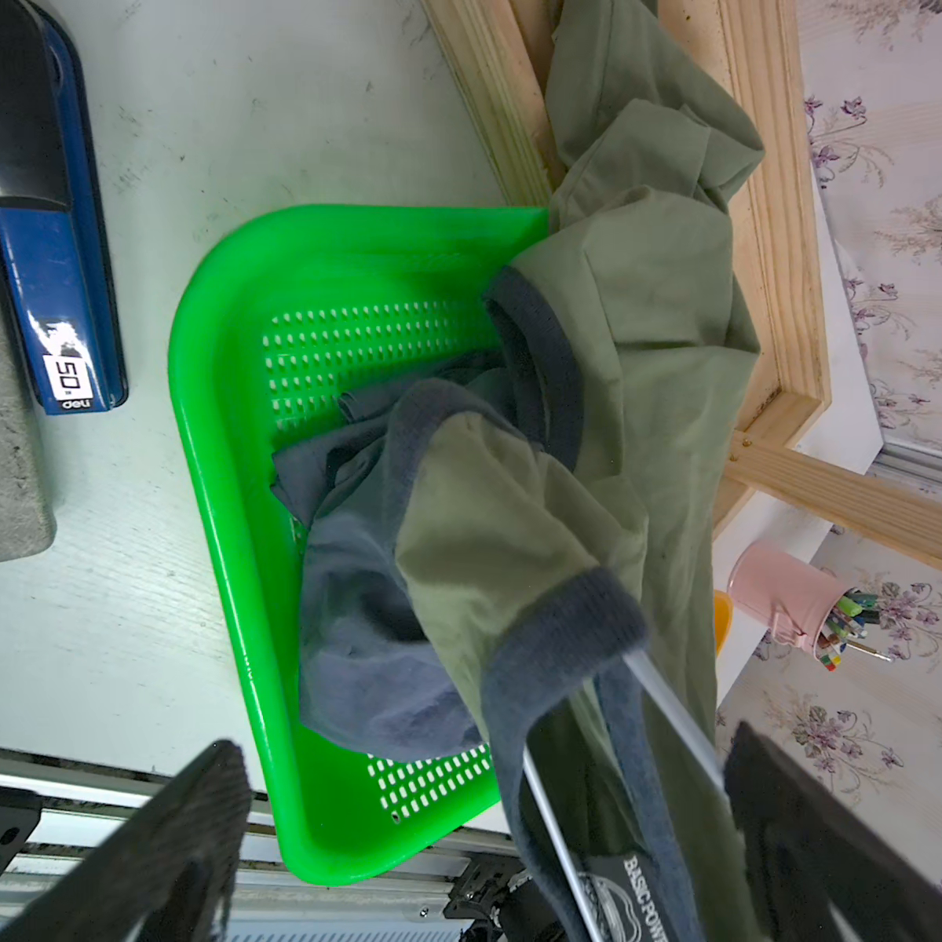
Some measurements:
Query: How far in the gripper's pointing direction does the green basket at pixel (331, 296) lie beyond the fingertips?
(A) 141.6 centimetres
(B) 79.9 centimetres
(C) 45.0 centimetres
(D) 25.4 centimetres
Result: D
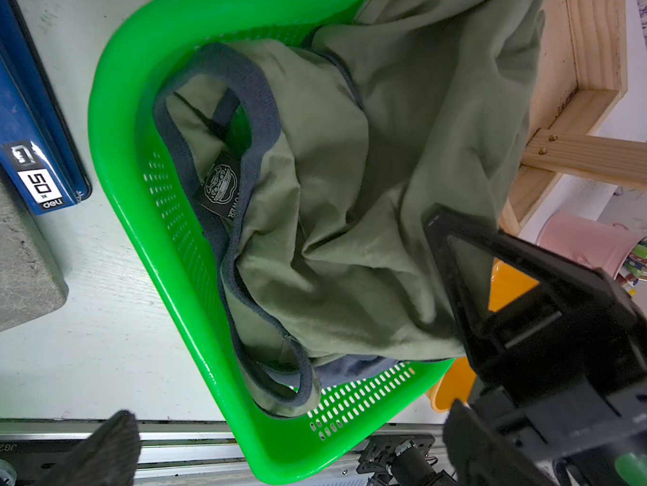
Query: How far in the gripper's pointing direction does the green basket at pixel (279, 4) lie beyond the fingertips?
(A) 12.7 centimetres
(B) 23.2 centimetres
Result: A
